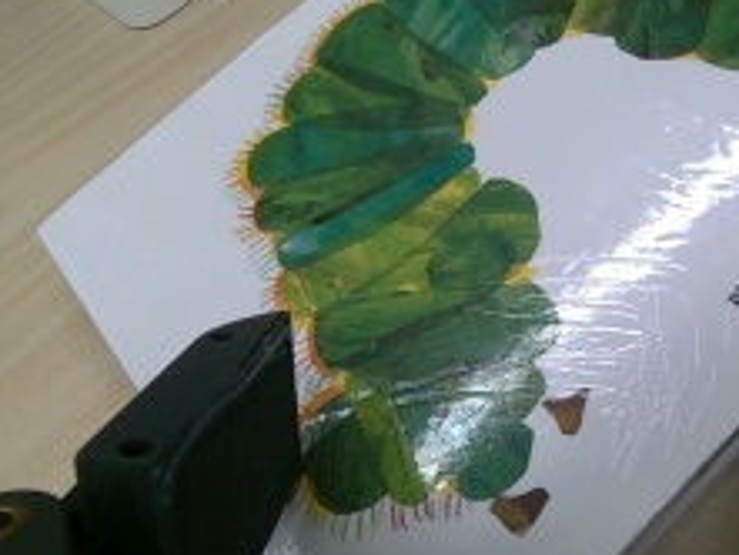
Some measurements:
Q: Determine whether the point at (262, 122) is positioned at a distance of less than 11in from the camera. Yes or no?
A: yes
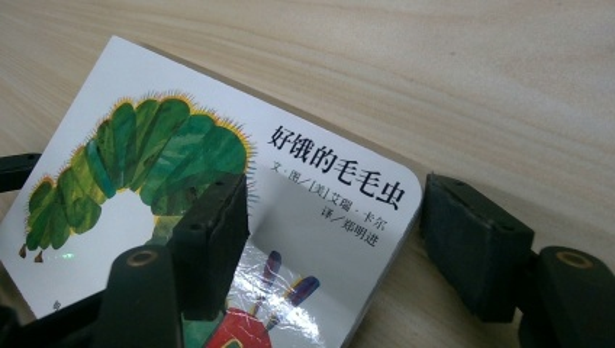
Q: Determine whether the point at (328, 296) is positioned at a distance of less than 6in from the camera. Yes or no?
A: yes
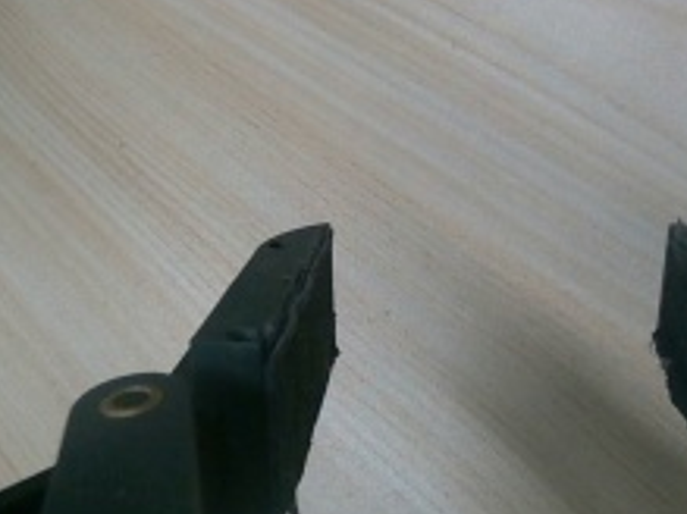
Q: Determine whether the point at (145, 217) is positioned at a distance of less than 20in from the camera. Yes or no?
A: yes
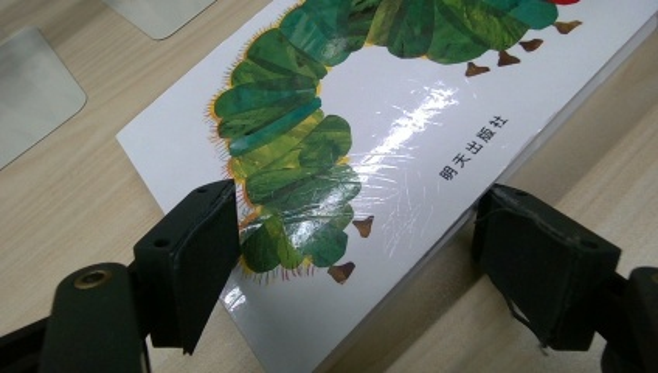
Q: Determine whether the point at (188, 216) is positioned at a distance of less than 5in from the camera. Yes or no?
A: yes
